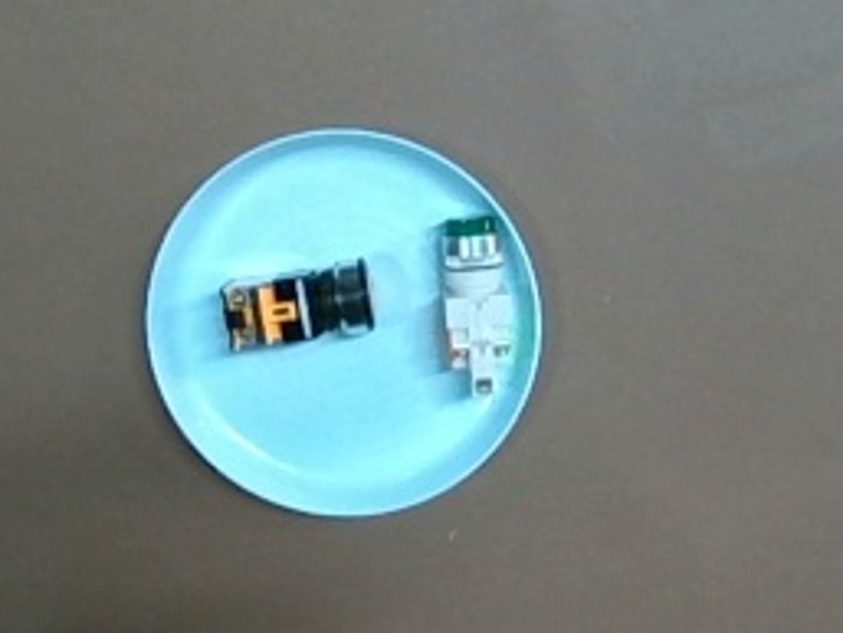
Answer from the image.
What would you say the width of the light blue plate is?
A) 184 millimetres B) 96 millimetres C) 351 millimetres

A)

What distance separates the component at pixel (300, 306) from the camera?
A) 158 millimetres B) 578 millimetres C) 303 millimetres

B)

